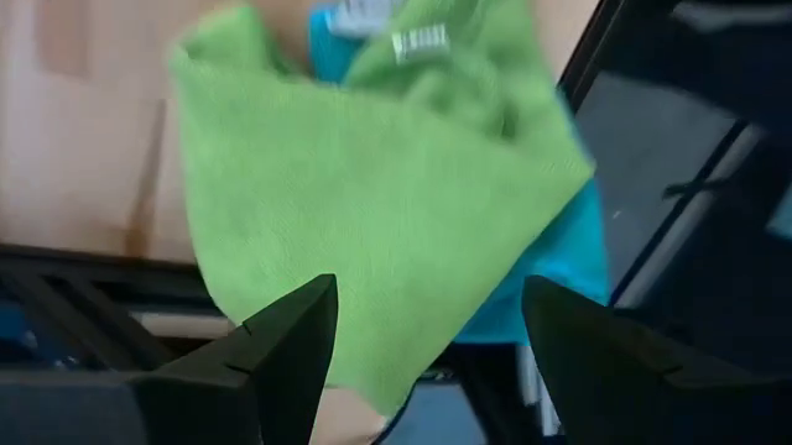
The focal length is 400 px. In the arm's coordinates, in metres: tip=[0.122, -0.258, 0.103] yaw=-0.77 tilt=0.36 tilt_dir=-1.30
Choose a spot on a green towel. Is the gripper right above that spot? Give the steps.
Green towel: pixel (389, 181)
Going straight down, the gripper lands at: (387, 217)
Error right in the picture ≈ 0.003 m
Error up in the picture ≈ 0.013 m
Picture right, in the arm's axes = (cos(yaw), sin(yaw)) = (cos(-0.77), sin(-0.77)) = (0.718, -0.696)
Picture up, in the arm's axes = (-sin(yaw), cos(yaw)) = (0.696, 0.718)
Move = error right × picture right + error up × picture up = 0.003 × (0.718, -0.696) + 0.013 × (0.696, 0.718) = (0.011, 0.007) m
Goal = tip + move = (0.122, -0.258) + (0.011, 0.007) = (0.133, -0.251) m
Length of the move = √(0.011² + 0.007²) = 0.013 m
Lined up (within 0.02 m)? 0.013 < 0.02, so yes
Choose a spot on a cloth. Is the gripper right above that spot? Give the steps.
Cloth: pixel (564, 257)
Going straight down, the gripper lands at: (387, 217)
Error right in the picture ≈ 0.089 m
Error up in the picture ≈ -0.039 m
Picture right, in the arm's axes = (cos(yaw), sin(yaw)) = (cos(-0.77), sin(-0.77)) = (0.718, -0.696)
Picture up, in the arm's axes = (-sin(yaw), cos(yaw)) = (0.696, 0.718)
Move = error right × picture right + error up × picture up = 0.089 × (0.718, -0.696) + (-0.039) × (0.696, 0.718) = (0.037, -0.090) m
Goal = tip + move = (0.122, -0.258) + (0.037, -0.090) = (0.159, -0.348) m
Length of the move = √(0.037² + (-0.090)²) = 0.097 m
Lined up (within 0.02 m)? 0.097 ≥ 0.02, so no
